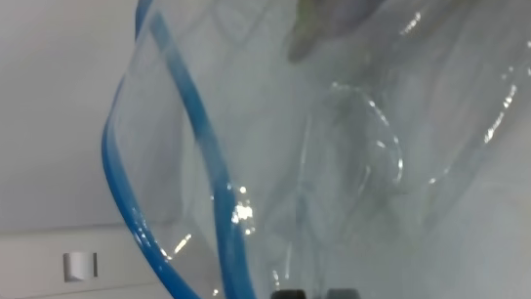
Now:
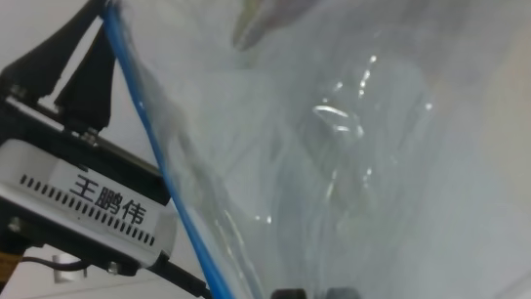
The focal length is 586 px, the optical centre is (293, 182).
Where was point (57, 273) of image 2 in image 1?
[67, 271]
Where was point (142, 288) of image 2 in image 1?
[152, 290]
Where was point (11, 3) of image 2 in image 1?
out of view
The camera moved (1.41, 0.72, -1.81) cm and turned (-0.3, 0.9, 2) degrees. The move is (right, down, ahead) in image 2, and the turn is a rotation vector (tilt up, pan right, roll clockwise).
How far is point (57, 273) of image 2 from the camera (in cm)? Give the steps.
Same point in image 1: (67, 271)
Lens distortion: small
Corrected for the turn = (67, 271) rotated by (0.3, -0.9, -2) degrees = (60, 276)
Parallax in x = 60 - 57 = 3 px, too small to triangulate
Estimated depth ~ 142.4 cm
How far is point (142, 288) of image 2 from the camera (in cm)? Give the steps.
Same point in image 1: (152, 290)
Lens distortion: small
Corrected for the turn = (152, 290) rotated by (0.3, -0.9, -2) degrees = (146, 292)
Parallax in x = 146 - 142 = 4 px, too small to triangulate
Estimated depth ~ 150.9 cm
